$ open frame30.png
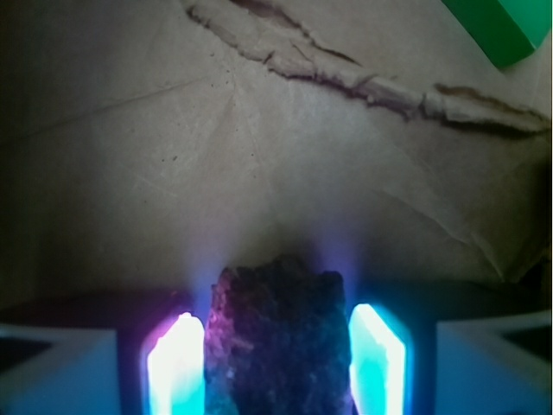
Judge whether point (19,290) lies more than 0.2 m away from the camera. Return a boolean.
false
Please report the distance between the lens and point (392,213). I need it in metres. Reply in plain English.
About 0.078 m.
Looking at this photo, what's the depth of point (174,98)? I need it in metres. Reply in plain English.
It's 0.075 m away.
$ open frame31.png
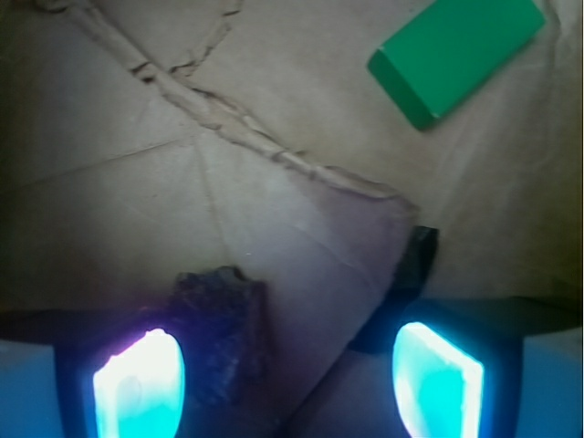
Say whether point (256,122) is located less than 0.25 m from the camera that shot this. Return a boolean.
true
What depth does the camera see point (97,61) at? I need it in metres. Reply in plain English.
0.111 m, roughly.
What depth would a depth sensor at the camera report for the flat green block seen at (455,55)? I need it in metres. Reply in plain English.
The flat green block seen at (455,55) sits about 0.093 m away.
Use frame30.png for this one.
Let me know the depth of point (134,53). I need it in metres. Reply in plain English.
About 0.074 m.
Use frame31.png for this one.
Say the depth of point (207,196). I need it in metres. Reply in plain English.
I'd estimate 0.114 m.
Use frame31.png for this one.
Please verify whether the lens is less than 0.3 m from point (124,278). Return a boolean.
true
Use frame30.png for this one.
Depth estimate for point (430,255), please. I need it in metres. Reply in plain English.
It's about 0.079 m away.
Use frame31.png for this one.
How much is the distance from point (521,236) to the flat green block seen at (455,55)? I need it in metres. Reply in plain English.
Roughly 0.066 m.
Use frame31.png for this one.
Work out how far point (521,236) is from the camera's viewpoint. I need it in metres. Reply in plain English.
Depth: 0.101 m.
